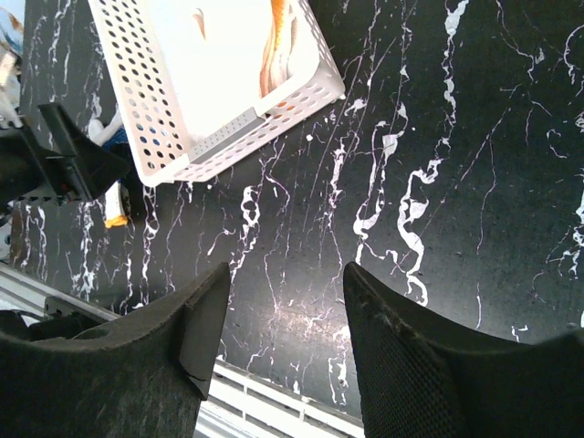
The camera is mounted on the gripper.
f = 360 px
Query: If the gripper moves 30 inches in the direction it points, is it still short of the basket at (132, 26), or not? Yes or no?
Result: No.
Query: What lateral offset do the fingertips have to make up to be aligned with the basket (inches)?
Result: 7.5 inches to the left.
